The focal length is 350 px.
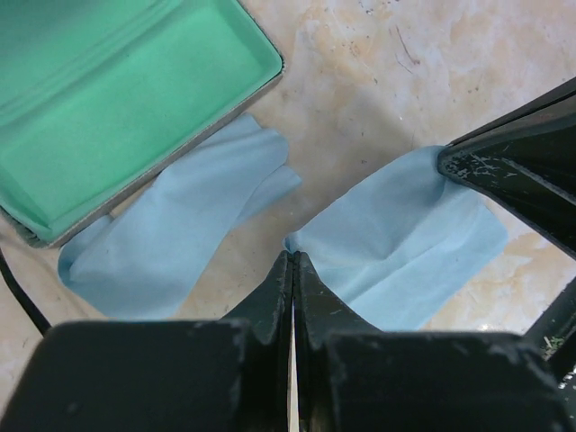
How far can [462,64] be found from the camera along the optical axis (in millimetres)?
224

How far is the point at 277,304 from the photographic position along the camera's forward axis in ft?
0.30

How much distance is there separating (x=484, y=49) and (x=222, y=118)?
0.18m

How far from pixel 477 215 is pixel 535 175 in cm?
8.3

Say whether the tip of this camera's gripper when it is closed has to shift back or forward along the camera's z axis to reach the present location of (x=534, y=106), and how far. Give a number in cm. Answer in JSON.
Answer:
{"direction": "back", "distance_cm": 1.9}

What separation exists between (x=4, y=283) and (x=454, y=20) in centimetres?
30.4

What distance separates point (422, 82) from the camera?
8.64 inches

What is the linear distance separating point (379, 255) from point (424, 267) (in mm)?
52

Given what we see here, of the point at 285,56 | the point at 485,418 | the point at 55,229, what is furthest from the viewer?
the point at 285,56

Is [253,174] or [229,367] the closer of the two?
[229,367]

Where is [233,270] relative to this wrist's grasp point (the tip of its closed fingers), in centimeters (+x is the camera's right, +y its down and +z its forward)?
(-3.5, 1.2, 5.1)

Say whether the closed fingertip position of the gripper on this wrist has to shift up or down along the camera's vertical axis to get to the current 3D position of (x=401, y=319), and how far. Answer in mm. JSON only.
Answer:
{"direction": "down", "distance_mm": 41}

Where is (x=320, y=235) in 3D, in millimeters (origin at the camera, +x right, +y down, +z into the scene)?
(13, 8, 157)

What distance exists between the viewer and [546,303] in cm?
23.2

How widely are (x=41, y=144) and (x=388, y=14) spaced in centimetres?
21.4

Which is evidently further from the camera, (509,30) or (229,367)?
(509,30)

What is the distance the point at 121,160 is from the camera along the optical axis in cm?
18.9

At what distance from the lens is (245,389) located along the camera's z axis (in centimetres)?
3.9

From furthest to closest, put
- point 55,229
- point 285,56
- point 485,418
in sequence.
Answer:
point 285,56
point 55,229
point 485,418

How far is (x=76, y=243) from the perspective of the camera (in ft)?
0.58

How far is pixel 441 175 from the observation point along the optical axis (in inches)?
6.99

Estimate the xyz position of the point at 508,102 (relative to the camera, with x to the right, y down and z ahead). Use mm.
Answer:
(142, -75, 229)

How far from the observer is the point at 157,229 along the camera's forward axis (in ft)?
0.60

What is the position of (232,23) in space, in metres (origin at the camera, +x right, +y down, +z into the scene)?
(-0.034, -0.109, 0.197)

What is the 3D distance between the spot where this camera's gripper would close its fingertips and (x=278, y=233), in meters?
0.06

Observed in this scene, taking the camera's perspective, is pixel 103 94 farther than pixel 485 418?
Yes

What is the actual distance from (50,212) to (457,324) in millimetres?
245
